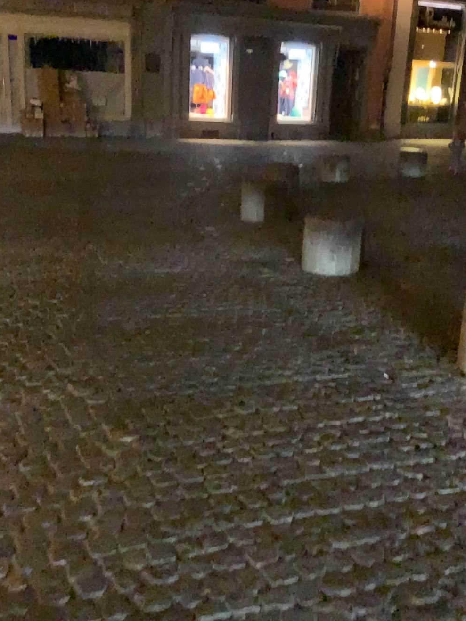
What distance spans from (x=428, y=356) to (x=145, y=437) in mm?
1832

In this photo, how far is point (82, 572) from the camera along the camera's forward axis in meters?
2.15

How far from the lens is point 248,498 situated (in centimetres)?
259

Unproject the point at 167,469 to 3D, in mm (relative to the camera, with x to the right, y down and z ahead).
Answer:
(-244, 588, 2745)

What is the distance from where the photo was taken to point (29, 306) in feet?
14.9

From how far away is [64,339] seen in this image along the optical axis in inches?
160

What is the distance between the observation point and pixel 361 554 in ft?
7.56

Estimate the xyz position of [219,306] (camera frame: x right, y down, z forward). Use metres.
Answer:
(-0.08, -0.02, 4.76)

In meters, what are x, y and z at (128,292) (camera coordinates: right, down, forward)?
(-0.69, -0.11, 4.94)

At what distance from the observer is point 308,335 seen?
170 inches

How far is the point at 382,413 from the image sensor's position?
11.0ft

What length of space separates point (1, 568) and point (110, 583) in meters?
0.33

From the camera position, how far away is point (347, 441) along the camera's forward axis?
3.06 m

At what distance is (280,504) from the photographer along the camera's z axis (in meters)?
2.56
